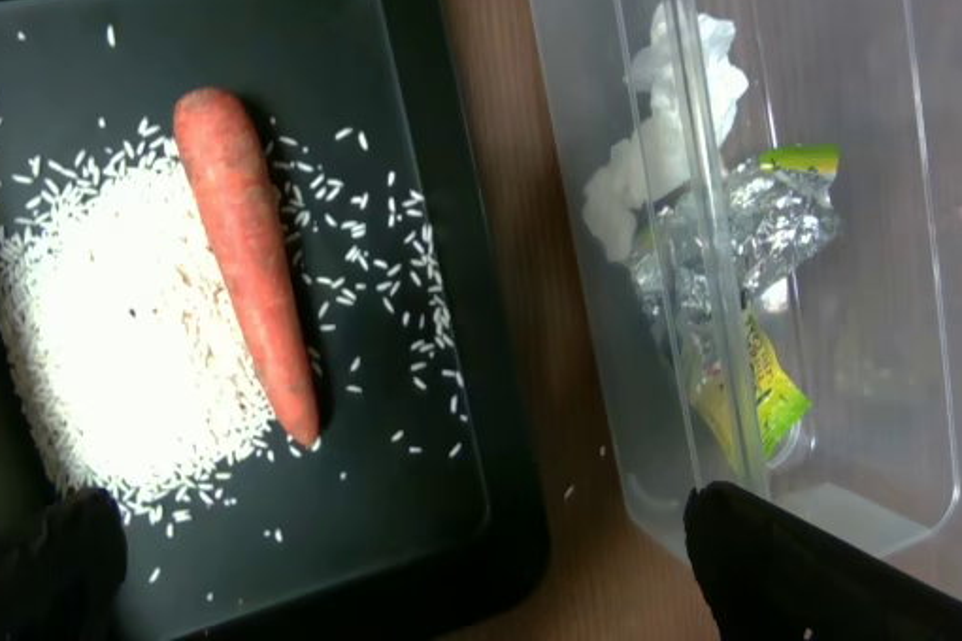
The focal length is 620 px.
Q: Give the true size of the carrot along its longest axis. No need to be exact.
A: Approx. 14 centimeters.
Q: Depth to the rice, please. No need to be exact.
A: Approx. 23 centimeters.
Q: I'm wondering whether the carrot is less wide than 4.1 centimeters. (Y/N)
A: Y.
Q: In the actual world, the black tray seen at (357, 38) is how far from the rice seen at (116, 357)? No need to be exact.
A: Approx. 16 centimeters.
